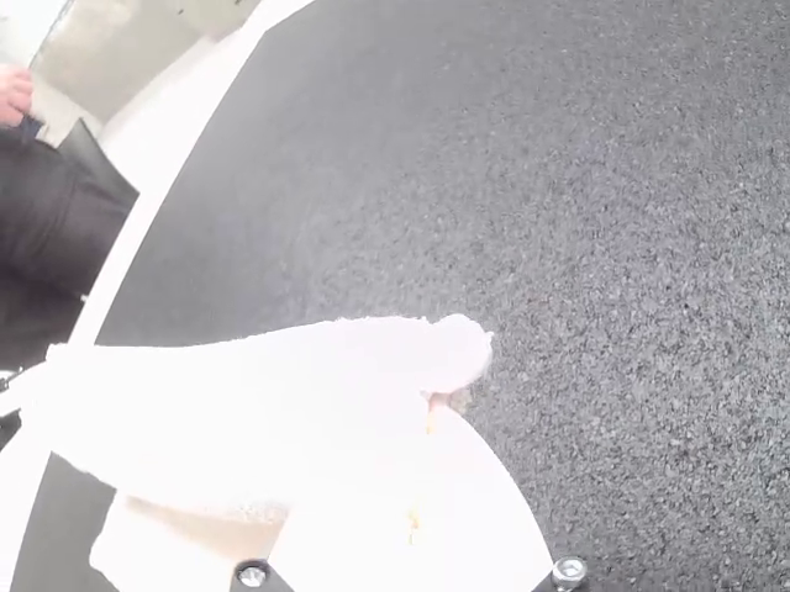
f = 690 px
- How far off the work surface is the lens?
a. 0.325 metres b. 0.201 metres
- b
